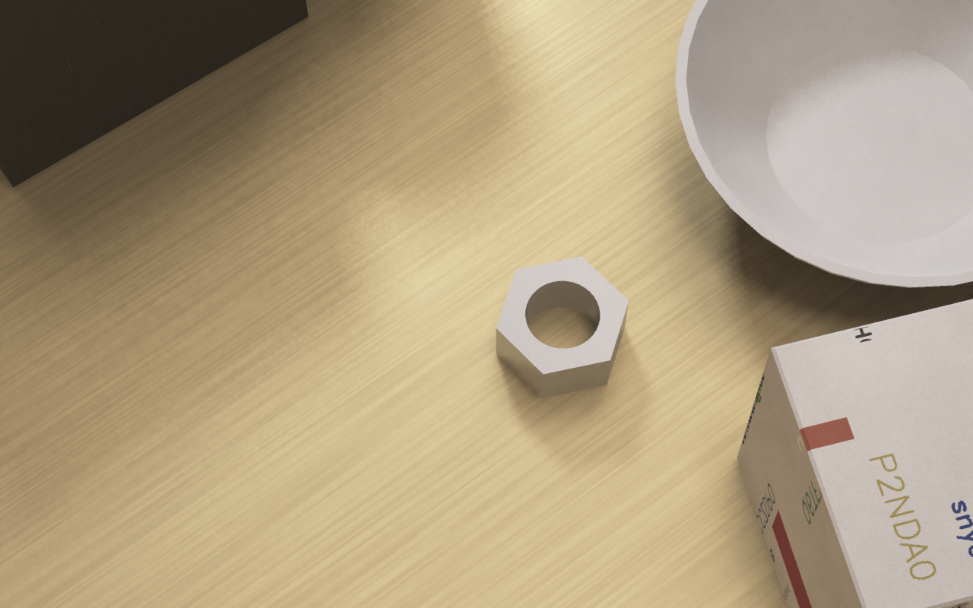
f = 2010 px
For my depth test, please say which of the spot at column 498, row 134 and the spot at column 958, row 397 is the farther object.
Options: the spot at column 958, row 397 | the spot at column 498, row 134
the spot at column 498, row 134
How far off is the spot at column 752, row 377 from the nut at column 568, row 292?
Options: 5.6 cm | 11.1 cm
5.6 cm
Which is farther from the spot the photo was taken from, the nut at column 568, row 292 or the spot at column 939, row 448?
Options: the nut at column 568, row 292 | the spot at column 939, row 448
the nut at column 568, row 292
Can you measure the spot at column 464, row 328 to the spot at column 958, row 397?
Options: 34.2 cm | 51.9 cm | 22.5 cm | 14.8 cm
14.8 cm
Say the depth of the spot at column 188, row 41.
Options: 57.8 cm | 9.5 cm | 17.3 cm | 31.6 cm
57.8 cm
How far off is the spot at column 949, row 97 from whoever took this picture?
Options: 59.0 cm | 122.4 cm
59.0 cm
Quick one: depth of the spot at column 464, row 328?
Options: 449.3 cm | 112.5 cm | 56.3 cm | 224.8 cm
56.3 cm
